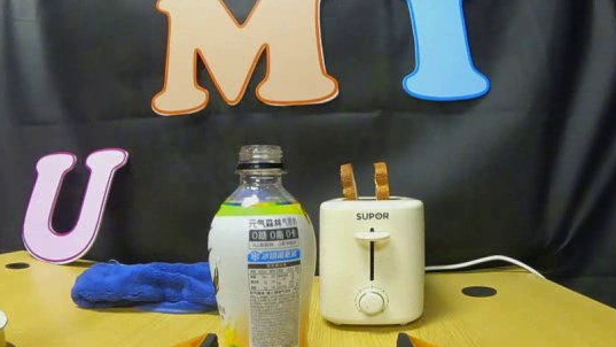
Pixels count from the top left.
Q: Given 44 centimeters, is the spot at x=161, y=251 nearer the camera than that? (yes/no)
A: no
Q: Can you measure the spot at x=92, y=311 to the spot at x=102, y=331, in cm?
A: Close to 5.9 centimeters.
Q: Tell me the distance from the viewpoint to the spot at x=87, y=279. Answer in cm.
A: The spot at x=87, y=279 sits about 32.7 centimeters away.
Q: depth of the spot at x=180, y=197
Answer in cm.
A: I'd say 58.4 centimeters.
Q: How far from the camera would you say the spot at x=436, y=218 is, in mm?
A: The camera is 500 millimeters from the spot at x=436, y=218.
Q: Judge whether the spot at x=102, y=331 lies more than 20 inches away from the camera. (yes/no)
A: no
